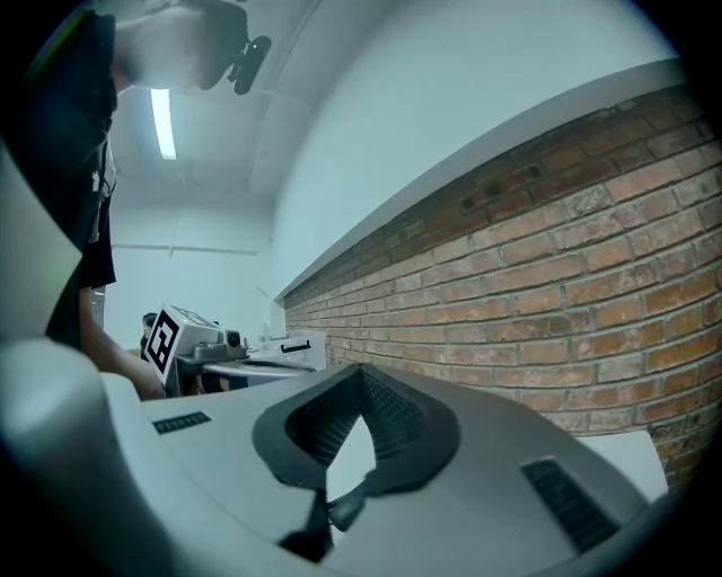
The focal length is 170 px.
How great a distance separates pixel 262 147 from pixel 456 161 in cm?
228.1

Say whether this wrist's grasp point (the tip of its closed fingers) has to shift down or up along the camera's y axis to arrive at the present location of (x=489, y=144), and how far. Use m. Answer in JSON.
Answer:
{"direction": "up", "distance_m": 0.355}

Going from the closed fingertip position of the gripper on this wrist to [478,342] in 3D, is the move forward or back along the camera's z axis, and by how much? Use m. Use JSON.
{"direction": "forward", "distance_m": 0.266}

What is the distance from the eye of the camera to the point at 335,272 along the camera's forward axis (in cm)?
100.2

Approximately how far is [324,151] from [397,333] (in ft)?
3.62

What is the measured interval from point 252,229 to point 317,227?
1987mm

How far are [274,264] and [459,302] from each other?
2.14 meters

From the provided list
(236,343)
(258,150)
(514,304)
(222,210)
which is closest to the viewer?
(236,343)

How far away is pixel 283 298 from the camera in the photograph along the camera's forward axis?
87.35 inches

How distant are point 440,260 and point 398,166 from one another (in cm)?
30.1

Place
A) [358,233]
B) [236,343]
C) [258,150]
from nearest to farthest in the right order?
[236,343]
[358,233]
[258,150]

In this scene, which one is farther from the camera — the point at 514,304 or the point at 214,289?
the point at 214,289

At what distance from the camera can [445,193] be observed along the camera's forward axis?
1.493ft

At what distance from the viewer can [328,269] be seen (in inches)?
42.29

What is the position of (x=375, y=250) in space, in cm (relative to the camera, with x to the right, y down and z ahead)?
(5.8, -14.0, 71.8)

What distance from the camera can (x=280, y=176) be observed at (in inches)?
80.46

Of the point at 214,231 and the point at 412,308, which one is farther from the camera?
the point at 214,231

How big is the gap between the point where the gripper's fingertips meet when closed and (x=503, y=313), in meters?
0.41

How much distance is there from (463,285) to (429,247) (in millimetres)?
160

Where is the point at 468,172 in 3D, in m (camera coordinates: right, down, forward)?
(0.305, -0.314, 0.387)

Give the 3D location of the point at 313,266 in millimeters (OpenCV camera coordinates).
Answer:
(-290, -101, 992)

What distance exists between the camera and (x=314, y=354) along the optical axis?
3.191ft

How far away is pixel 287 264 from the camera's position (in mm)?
1444

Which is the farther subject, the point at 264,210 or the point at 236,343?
the point at 264,210

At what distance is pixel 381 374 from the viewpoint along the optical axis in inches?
3.51

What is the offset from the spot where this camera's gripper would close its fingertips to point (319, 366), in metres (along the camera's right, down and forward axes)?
(-0.259, 0.480, 0.898)

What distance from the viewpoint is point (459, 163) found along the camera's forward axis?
0.32 m
